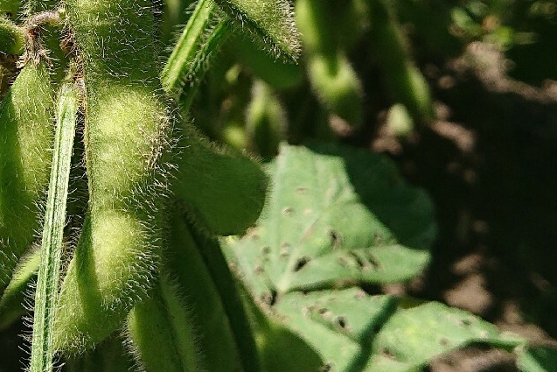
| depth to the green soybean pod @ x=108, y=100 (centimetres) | 14.9 |
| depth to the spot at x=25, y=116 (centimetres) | 14.9 |
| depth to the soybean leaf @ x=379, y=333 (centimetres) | 21.1 |
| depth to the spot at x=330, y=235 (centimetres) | 22.3 |
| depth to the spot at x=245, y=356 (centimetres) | 17.5 |
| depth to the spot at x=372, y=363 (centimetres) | 20.6 |
